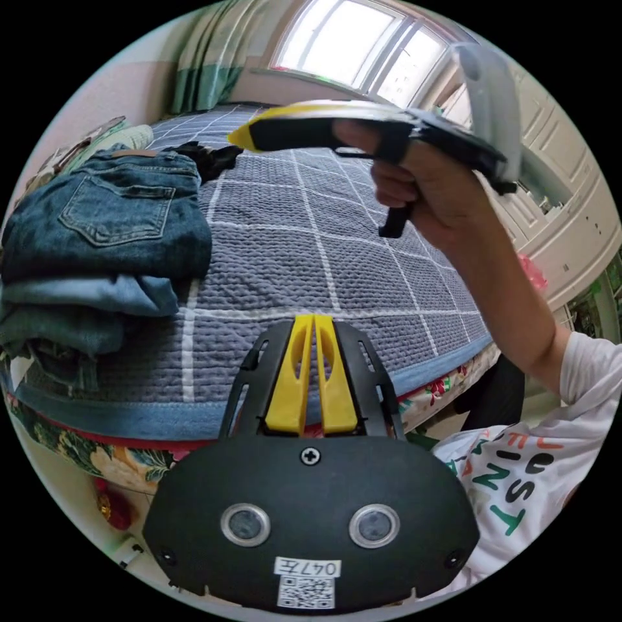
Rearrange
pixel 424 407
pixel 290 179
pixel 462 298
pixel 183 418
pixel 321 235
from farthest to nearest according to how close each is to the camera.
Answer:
pixel 462 298 > pixel 290 179 > pixel 321 235 > pixel 424 407 > pixel 183 418

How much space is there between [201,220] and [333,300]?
0.791ft

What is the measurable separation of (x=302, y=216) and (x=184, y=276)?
0.274m

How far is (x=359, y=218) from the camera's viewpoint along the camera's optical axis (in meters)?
0.459

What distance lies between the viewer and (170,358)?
171mm

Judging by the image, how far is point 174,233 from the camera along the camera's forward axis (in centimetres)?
18.2

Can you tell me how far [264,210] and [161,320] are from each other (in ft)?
0.964

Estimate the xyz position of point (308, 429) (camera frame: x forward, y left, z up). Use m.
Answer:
(0.202, 0.006, -0.143)

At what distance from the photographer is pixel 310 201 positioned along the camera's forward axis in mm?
409

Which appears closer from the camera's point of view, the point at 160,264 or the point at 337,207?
the point at 160,264

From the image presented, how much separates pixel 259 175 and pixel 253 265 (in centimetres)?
34.2

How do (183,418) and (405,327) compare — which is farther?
(405,327)

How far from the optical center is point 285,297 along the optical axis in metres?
0.261

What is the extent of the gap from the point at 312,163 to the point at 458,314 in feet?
2.367

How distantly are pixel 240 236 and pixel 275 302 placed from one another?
149 millimetres

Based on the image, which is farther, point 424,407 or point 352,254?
point 352,254

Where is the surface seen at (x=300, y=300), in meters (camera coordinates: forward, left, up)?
(0.268, 0.019, 0.023)

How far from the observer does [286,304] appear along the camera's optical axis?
25.5cm

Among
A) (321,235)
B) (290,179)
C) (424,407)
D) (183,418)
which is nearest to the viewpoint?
(183,418)

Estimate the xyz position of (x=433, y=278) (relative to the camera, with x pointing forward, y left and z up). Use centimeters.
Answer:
(46.4, -35.3, 10.8)

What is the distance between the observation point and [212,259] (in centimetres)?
25.0

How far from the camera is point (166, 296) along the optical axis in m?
0.153

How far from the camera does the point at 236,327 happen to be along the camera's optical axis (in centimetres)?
22.0
